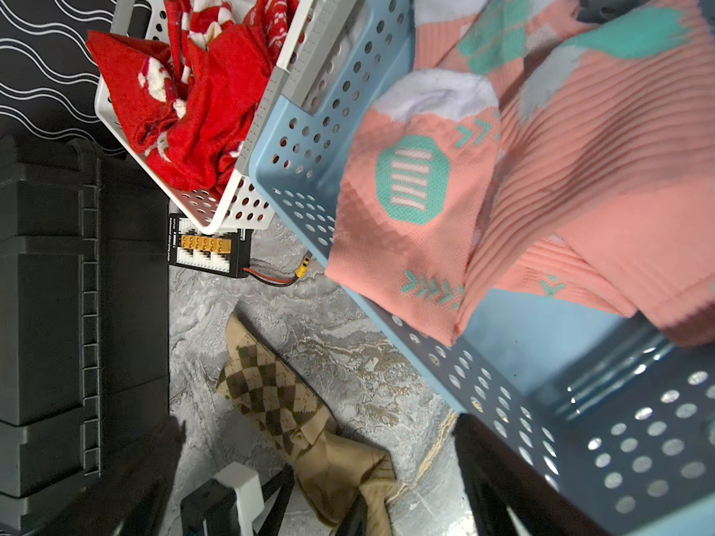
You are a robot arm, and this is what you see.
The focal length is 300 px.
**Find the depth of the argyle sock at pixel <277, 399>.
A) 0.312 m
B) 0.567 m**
A) 0.312 m

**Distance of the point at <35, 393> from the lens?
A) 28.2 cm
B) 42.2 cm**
A) 28.2 cm

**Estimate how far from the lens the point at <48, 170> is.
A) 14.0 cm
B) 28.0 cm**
B) 28.0 cm

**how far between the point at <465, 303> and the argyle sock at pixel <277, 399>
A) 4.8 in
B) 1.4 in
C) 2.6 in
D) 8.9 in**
D) 8.9 in

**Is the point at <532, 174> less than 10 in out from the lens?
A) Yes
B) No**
A) Yes

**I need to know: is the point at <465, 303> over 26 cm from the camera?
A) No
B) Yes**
A) No

